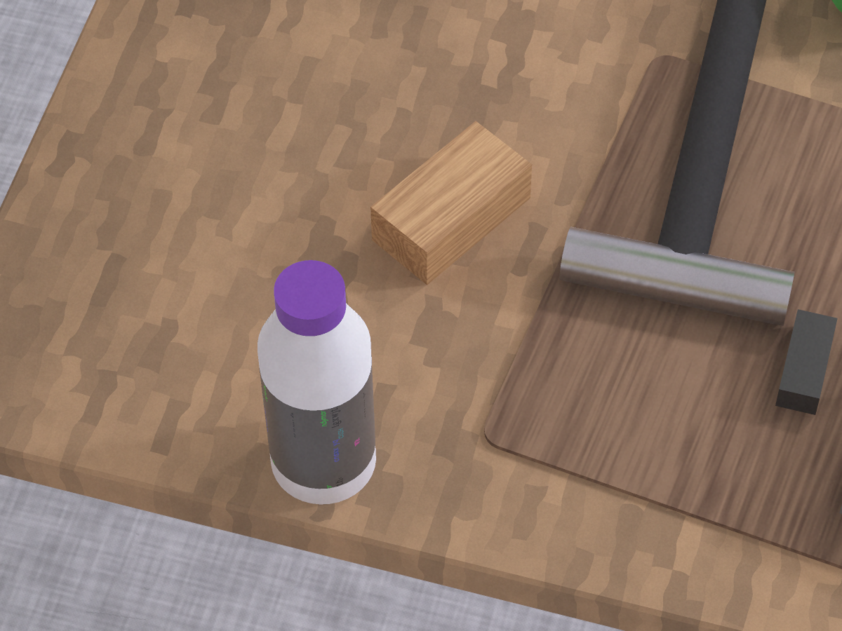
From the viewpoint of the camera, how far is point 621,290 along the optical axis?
1171mm

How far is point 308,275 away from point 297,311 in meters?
0.02

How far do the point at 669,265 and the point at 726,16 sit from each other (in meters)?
0.16

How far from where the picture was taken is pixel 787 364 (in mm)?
1141

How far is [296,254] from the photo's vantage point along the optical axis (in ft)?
3.94

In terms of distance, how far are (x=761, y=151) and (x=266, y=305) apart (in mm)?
264

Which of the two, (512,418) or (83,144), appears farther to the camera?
(83,144)

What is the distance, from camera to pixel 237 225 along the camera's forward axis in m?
1.21

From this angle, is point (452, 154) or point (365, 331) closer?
point (365, 331)

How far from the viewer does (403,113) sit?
49.11 inches

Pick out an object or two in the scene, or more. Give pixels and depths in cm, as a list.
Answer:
- bottle (317, 387): 103.8 cm
- hammer (694, 200): 118.1 cm

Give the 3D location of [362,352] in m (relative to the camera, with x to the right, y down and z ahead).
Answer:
(-0.025, 0.016, 1.045)

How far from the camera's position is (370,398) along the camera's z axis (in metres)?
1.08

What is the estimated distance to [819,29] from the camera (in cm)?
127.6

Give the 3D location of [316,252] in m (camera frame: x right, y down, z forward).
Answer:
(-0.052, -0.031, 1.200)

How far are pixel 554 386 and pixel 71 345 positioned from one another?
0.768 feet

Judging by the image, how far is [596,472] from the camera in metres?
1.13

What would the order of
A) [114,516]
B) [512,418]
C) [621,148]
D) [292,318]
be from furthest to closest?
[114,516] → [621,148] → [512,418] → [292,318]
